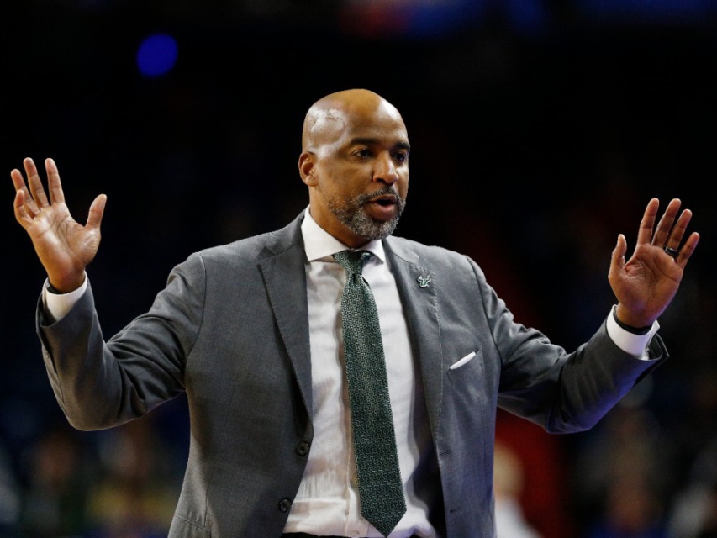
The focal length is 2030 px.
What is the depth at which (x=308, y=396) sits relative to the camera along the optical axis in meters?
4.81

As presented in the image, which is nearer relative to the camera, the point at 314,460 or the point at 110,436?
the point at 314,460

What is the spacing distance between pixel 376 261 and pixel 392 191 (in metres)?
0.27

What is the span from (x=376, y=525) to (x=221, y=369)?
0.54 meters

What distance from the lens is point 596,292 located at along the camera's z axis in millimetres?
13520

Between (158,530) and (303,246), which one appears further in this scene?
(158,530)

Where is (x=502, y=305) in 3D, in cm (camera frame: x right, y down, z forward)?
(40, 10, 571)

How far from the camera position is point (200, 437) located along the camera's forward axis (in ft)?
15.9

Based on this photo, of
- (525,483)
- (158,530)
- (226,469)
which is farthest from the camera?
(525,483)

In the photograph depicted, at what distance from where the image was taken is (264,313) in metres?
5.04

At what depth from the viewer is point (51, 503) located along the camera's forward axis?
37.0ft

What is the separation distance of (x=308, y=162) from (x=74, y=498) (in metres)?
6.03

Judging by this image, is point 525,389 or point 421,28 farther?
point 421,28

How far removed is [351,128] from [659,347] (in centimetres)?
100

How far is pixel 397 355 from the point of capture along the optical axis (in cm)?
512

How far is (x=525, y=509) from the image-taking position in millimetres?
12688

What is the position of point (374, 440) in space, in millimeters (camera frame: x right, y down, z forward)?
(38, 408, 4832)

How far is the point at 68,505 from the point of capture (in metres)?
11.2

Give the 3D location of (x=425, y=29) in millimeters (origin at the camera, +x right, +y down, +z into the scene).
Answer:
(501, -1789, 15169)

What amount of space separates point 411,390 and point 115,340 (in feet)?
2.54

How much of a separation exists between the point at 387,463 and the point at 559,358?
2.94ft

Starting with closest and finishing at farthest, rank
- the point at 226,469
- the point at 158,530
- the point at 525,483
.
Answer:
the point at 226,469 → the point at 158,530 → the point at 525,483

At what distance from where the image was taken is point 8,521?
11.3m
